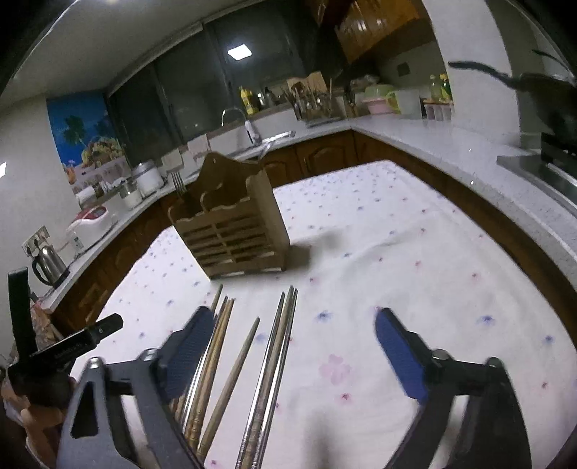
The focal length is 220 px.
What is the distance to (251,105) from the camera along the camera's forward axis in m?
1.500

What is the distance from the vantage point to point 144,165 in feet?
4.944

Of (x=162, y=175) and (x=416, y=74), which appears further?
(x=162, y=175)

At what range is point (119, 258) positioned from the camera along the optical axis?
99.3 centimetres

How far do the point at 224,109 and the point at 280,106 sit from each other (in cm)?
55.6

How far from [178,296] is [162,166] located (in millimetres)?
1990

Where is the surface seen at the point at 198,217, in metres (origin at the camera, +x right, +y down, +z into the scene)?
(-0.131, -0.041, 0.286)

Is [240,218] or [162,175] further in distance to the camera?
[162,175]

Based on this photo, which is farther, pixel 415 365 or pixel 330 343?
pixel 330 343

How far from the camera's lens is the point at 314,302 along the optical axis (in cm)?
25.3

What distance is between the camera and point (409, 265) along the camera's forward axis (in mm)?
243

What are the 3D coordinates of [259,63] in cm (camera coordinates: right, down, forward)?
(-29.5, -160.8, 143.3)

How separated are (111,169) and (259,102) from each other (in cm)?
159.7

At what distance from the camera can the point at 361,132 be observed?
36.95 inches

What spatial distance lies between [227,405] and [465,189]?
48.2 cm

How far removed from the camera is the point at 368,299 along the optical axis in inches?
9.01

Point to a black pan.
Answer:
(534, 83)

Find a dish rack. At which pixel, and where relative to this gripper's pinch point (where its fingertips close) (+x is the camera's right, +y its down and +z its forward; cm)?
[314, 105], offset (14.6, -104.7, 121.3)

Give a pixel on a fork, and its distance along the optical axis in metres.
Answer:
[179,188], 0.317 metres

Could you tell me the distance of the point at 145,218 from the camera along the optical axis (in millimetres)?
1273
